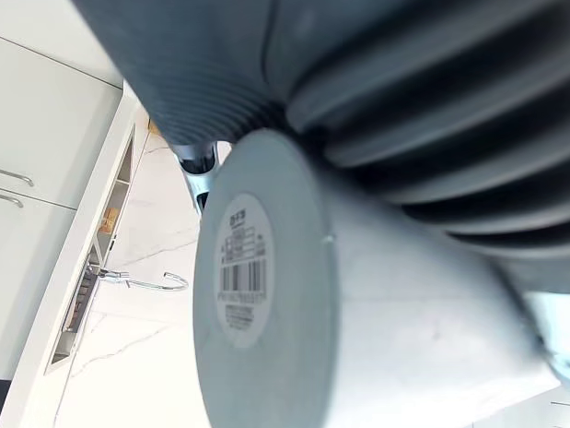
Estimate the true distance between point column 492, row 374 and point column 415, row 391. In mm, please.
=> 26
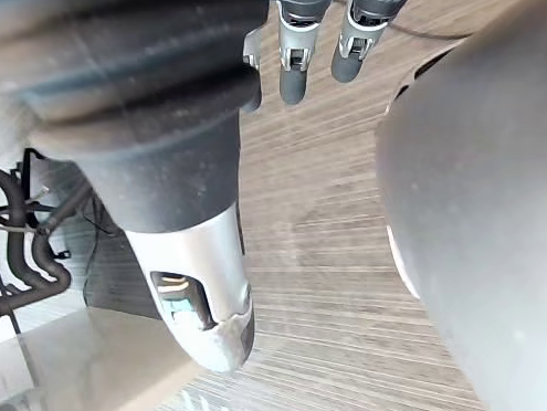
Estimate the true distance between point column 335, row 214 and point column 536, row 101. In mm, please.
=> 560
